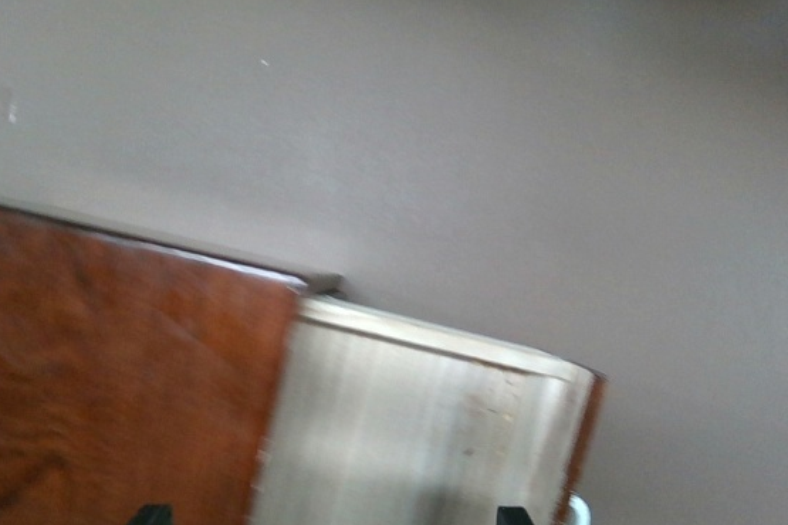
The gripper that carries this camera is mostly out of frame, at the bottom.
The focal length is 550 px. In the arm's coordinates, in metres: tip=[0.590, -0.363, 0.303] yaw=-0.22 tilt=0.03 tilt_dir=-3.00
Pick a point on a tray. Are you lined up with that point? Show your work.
Tray: pixel (408, 449)
Spot straight below the gripper: (363, 377)
Offset right in the picture ~ 0.028 m
Offset up in the picture ~ -0.049 m
Picture right, in the arm's axes = (cos(yaw), sin(yaw)) = (cos(-0.22), sin(-0.22)) = (0.976, -0.218)
Picture up, in the arm's axes = (-sin(yaw), cos(yaw)) = (0.218, 0.976)
Move = offset right * picture right + offset up * picture up = 0.028 * (0.976, -0.218) + (-0.049) * (0.218, 0.976) = (0.017, -0.054) m
Goal = tip + move = (0.590, -0.363) + (0.017, -0.054) = (0.607, -0.417) m
Length of the move = sqrt(0.017**2 + (-0.054)**2) = 0.057 m
Lined up (within 0.02 m)? 0.057 >= 0.02, so no
